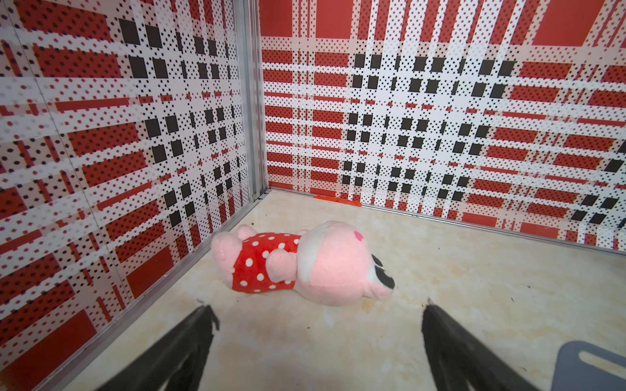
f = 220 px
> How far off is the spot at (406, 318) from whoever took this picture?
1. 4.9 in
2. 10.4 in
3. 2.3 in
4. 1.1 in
2
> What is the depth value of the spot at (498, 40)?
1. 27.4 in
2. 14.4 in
2
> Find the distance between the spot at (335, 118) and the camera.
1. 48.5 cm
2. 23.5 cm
1
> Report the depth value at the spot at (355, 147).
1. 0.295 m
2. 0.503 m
2
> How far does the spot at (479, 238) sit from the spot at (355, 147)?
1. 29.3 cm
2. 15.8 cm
1
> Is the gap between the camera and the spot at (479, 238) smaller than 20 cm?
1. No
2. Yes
1
